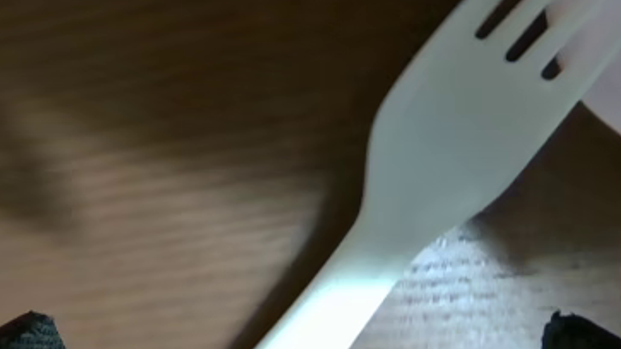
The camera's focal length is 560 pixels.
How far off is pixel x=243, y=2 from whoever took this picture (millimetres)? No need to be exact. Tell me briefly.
90 mm from the camera.

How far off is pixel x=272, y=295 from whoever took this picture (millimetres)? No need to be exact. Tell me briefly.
117 mm from the camera.

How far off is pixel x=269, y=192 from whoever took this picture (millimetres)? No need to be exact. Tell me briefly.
106 mm from the camera.

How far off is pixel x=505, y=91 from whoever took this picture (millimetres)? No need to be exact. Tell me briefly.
95 mm from the camera.

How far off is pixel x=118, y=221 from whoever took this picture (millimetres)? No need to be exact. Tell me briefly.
111 mm from the camera.

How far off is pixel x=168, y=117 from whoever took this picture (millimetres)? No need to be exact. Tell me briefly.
100 mm from the camera.

